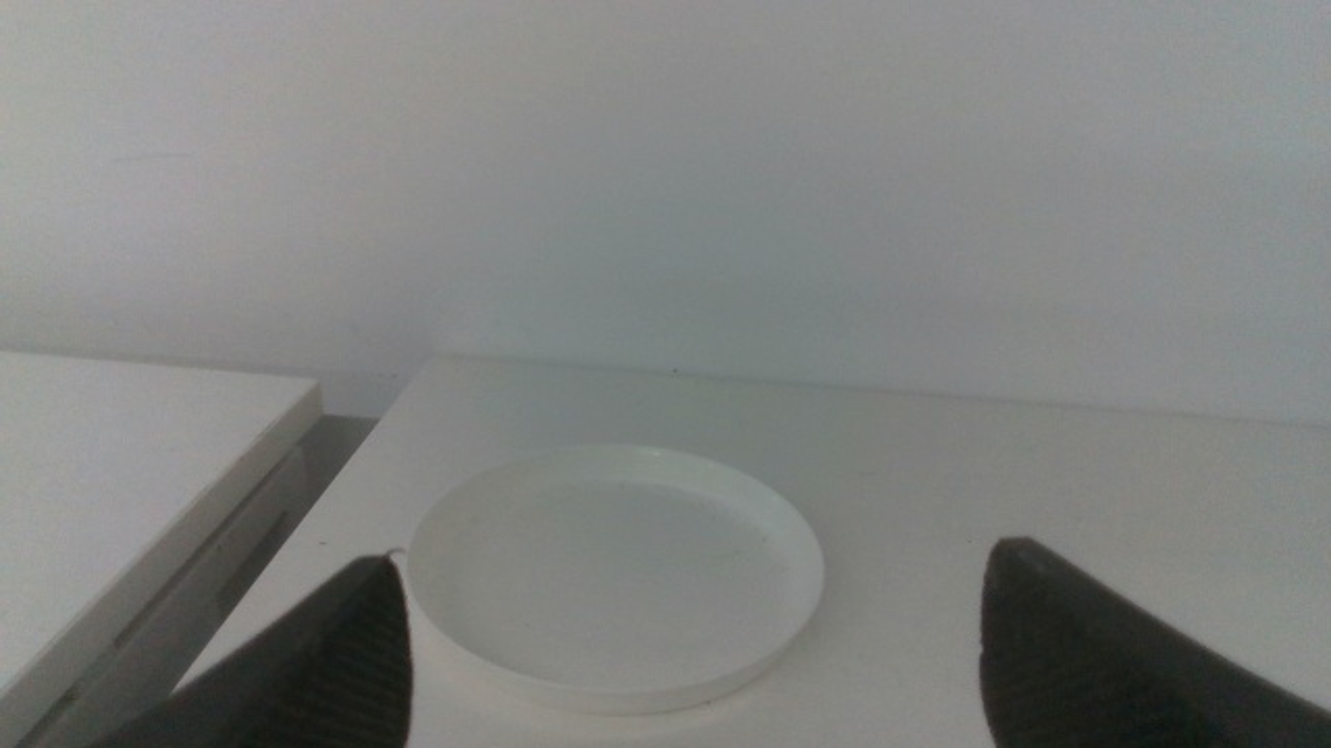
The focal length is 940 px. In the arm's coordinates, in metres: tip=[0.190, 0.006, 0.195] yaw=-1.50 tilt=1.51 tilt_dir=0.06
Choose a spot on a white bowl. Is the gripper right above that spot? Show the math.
White bowl: pixel (614, 572)
Where the gripper would land: below the picture
Error right in the picture ≈ -0.013 m
Error up in the picture ≈ 0.259 m
Picture right, in the arm's axes = (cos(yaw), sin(yaw)) = (cos(-1.50), sin(-1.50)) = (0.071, -0.997)
Picture up, in the arm's axes = (-sin(yaw), cos(yaw)) = (0.997, 0.071)
Move = error right * picture right + error up * picture up = -0.013 * (0.071, -0.997) + 0.259 * (0.997, 0.071) = (0.257, 0.031) m
New position = tip + move = (0.190, 0.006) + (0.257, 0.031) = (0.447, 0.037) m
Distance to move = sqrt(0.257^2 + 0.031^2) = 0.259 m
Lined up (within 0.02 m)? 0.259 >= 0.02, so no
